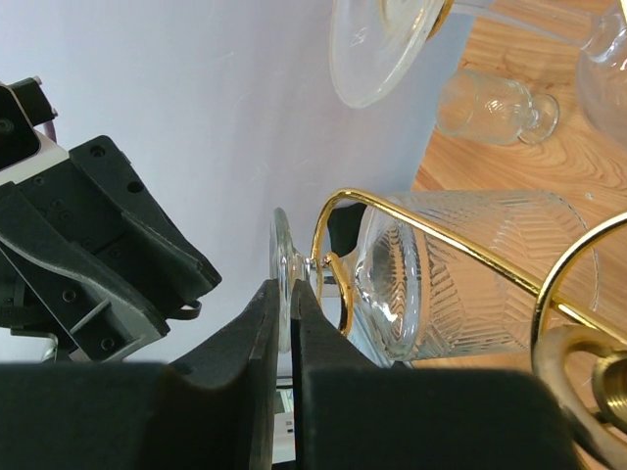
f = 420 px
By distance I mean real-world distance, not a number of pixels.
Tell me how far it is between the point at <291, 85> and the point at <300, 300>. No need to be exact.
Just about 22 in.

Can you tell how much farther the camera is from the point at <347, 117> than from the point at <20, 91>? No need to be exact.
About 18 in further away.

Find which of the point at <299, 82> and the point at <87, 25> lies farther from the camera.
The point at <299, 82>, by depth.

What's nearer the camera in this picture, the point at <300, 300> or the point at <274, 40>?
Going with the point at <300, 300>.

